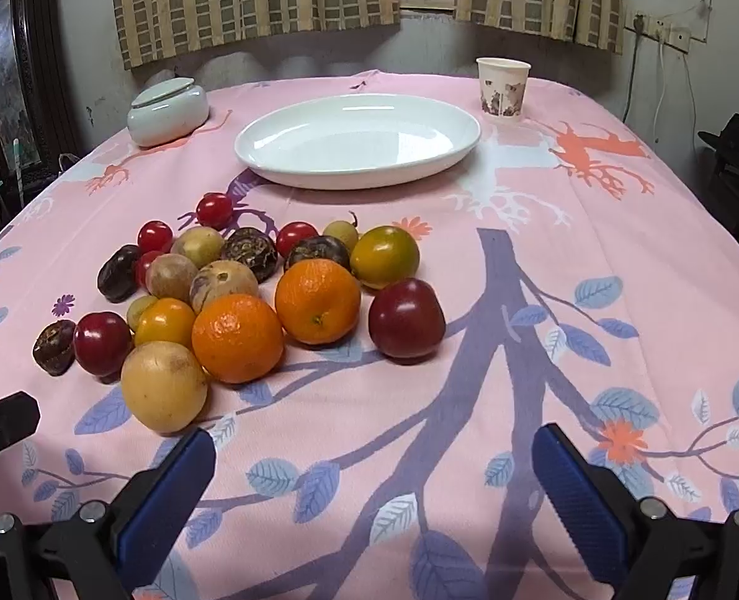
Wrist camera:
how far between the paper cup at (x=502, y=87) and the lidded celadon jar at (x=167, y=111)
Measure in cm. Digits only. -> 47.1
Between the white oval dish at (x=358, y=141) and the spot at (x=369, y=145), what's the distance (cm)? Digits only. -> 2.0
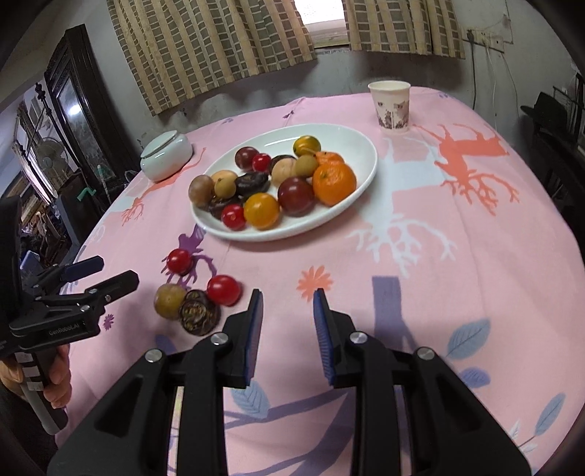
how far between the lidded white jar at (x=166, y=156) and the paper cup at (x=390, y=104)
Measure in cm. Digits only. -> 46.0
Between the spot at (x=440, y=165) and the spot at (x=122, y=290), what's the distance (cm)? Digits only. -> 36.7
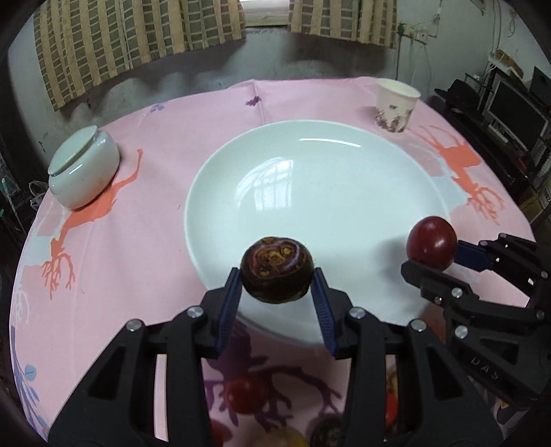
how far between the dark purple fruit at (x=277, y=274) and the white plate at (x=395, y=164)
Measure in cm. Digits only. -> 20.9
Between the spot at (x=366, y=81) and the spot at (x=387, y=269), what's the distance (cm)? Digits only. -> 48.6
